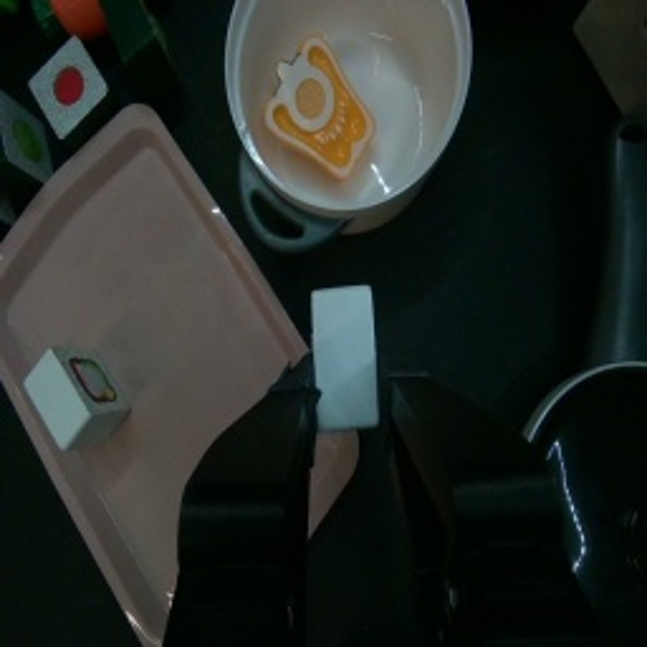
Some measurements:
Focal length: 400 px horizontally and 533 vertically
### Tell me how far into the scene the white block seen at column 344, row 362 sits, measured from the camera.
12.5 centimetres

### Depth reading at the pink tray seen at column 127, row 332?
24.8 centimetres

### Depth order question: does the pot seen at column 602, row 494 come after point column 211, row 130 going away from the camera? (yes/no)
no

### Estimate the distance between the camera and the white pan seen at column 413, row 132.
22.9 centimetres

